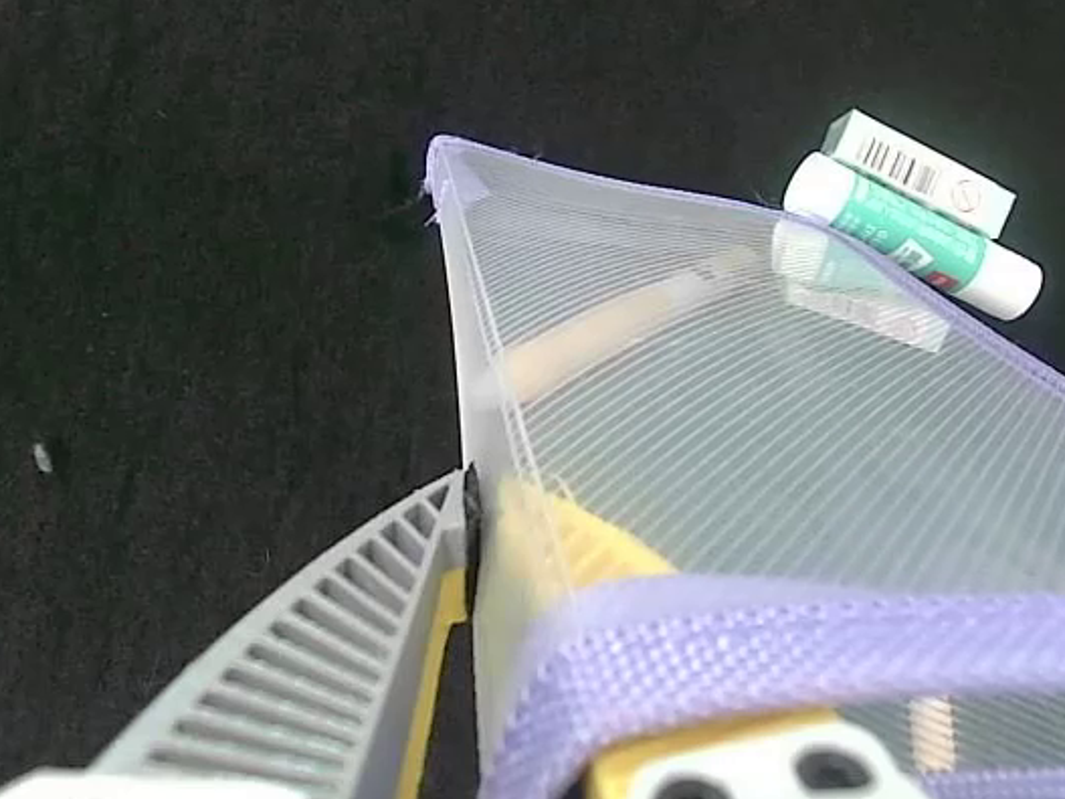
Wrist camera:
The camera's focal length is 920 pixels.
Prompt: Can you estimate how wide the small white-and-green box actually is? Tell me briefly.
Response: Just about 1.6 cm.

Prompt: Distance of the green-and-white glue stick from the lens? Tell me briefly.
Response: Roughly 29.1 cm.

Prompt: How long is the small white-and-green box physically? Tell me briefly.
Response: 6.4 cm end to end.

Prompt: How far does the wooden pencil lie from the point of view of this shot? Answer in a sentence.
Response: Its depth is about 21.5 cm.

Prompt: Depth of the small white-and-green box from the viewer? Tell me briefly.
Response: About 29.1 cm.

